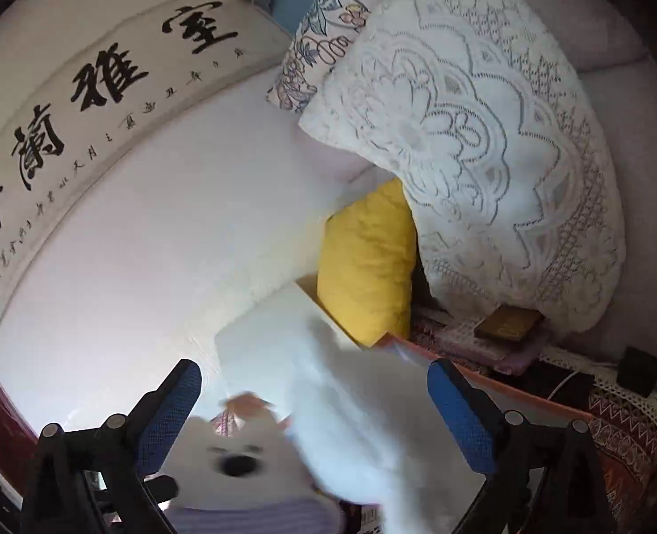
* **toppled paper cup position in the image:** Not in frame
* **measured depth of the yellow cushion at pixel (367,262) (cm):** 62.4
* **distance the spot at pixel (178,144) to the spot at pixel (482,100) (cm):** 80.4
* **camera range to the spot at pixel (289,203) (cm):** 86.0
* **the calligraphy scroll at pixel (97,96) z-depth (cm):** 67.4
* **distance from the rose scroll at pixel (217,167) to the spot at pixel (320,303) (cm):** No rose scroll visible
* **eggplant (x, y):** No eggplant in this image
